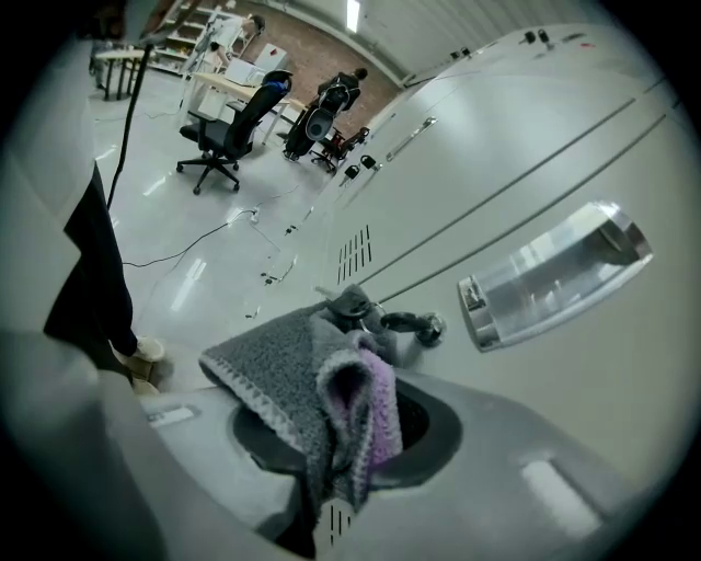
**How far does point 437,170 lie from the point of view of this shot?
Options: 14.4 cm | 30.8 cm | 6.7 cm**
14.4 cm

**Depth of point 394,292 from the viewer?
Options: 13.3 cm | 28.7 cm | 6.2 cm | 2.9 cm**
13.3 cm

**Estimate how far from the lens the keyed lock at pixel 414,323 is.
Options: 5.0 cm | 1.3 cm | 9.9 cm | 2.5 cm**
9.9 cm

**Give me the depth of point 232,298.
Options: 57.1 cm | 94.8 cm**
94.8 cm

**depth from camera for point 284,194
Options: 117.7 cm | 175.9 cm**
175.9 cm

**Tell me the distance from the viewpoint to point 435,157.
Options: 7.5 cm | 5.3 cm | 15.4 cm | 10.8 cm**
15.4 cm

